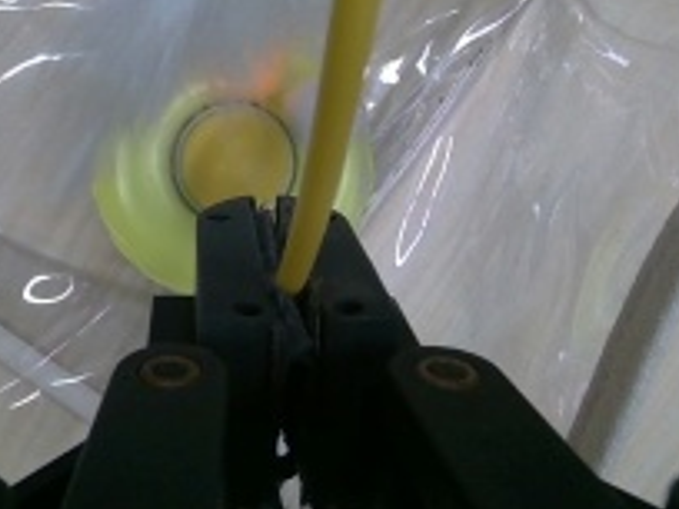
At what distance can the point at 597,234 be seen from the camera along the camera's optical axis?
0.30m

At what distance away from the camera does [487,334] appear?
11.61 inches

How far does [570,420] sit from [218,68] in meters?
0.19

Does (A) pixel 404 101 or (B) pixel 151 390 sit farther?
(A) pixel 404 101

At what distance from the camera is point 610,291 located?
307mm

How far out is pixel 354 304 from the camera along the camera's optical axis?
9.3 cm

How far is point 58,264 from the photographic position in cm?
25.0

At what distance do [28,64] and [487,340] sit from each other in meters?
0.20

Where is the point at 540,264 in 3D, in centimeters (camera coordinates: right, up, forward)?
(7.5, -0.3, 29.9)

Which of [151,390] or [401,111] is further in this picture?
[401,111]

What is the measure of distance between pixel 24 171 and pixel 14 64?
39 millimetres

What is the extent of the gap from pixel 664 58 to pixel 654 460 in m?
0.16

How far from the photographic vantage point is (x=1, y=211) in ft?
0.80

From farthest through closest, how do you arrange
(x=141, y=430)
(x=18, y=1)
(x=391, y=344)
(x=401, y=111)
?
(x=401, y=111) > (x=18, y=1) > (x=391, y=344) > (x=141, y=430)

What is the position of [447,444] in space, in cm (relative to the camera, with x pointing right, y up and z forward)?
(0.9, -1.6, 6.7)

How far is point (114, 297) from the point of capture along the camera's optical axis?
0.26m

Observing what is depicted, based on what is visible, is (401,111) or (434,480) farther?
(401,111)

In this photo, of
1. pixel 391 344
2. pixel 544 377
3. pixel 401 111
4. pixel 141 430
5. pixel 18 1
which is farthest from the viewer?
pixel 544 377

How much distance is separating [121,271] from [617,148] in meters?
0.20

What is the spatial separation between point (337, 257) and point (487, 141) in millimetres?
195

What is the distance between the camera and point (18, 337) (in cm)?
24.7

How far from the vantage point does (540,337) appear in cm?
30.1

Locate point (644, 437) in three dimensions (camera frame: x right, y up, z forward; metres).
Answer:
(0.117, -0.072, 0.314)
